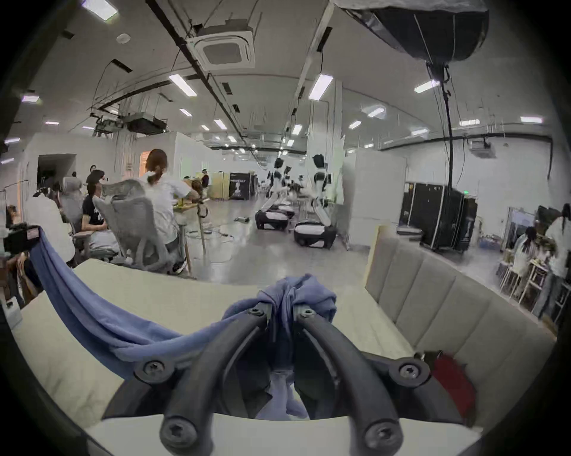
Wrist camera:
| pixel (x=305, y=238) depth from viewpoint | 2.68m |
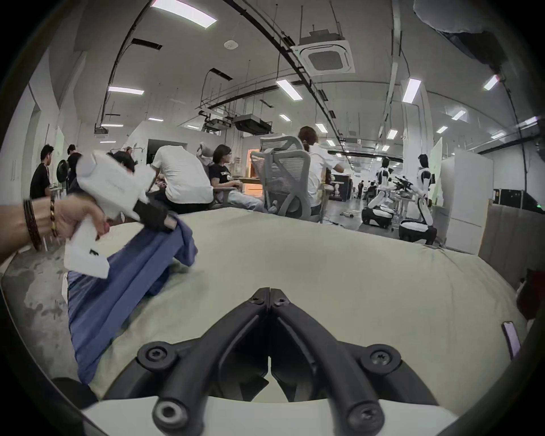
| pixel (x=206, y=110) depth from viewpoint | 5.16m |
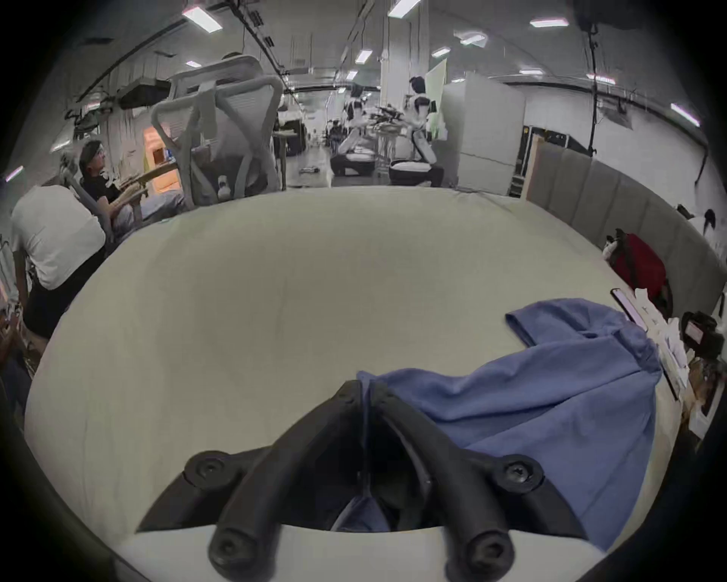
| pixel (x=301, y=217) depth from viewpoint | 0.52m |
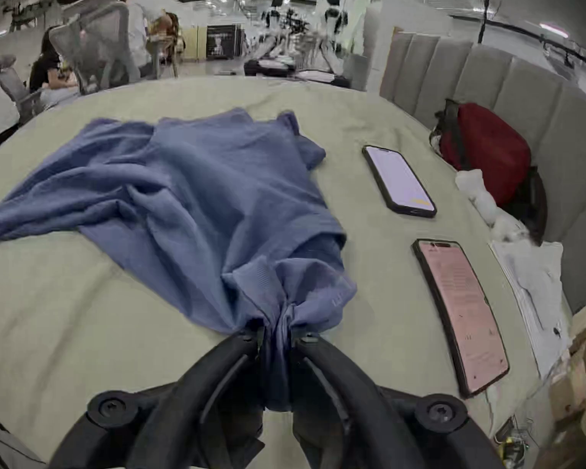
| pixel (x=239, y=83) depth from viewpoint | 0.62m |
